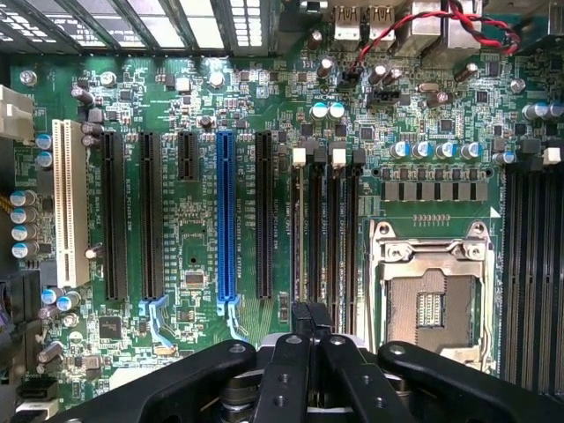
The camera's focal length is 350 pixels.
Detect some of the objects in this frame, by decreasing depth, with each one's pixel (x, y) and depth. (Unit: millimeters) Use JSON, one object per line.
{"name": "black expansion slot", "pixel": [264, 217], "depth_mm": 192}
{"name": "cylindrical capacitor", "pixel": [507, 158], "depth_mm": 191}
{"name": "cylindrical capacitor", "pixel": [471, 151], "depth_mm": 190}
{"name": "cylindrical capacitor", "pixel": [55, 348], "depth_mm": 190}
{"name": "cylindrical capacitor", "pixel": [444, 151], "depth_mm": 189}
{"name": "black expansion slot", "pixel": [114, 211], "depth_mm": 186}
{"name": "cylindrical capacitor", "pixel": [71, 300], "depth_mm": 185}
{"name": "blue expansion slot", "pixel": [226, 142], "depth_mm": 185}
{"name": "black expansion slot", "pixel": [150, 165], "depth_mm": 185}
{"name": "black expansion slot", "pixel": [188, 142], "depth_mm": 184}
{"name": "cylindrical capacitor", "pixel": [469, 70], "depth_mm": 183}
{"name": "cylindrical capacitor", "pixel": [378, 73], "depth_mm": 182}
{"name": "cylindrical capacitor", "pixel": [24, 249], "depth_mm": 181}
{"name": "cylindrical capacitor", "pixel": [26, 232], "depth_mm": 181}
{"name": "cylindrical capacitor", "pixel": [325, 66], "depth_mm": 180}
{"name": "cylindrical capacitor", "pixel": [19, 215], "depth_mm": 180}
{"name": "cylindrical capacitor", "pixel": [43, 141], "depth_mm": 180}
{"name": "cylindrical capacitor", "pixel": [19, 198], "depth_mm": 180}
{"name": "cylindrical capacitor", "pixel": [84, 96], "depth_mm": 179}
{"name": "white expansion slot", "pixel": [69, 153], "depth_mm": 174}

